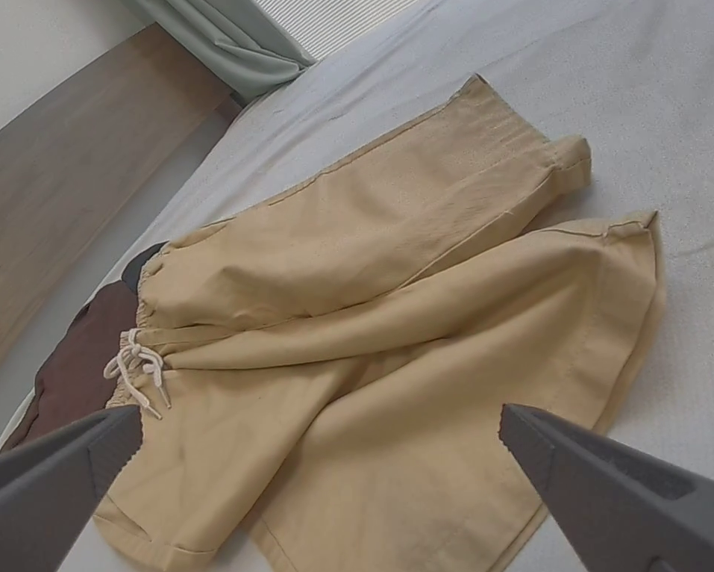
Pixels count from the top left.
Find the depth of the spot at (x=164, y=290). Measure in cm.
37.3 cm

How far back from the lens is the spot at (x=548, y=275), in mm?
155 mm

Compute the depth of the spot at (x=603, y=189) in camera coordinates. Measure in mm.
196 mm

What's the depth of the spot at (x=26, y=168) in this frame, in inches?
29.5 in

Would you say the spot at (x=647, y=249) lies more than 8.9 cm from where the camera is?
Yes

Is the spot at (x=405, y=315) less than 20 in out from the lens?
Yes

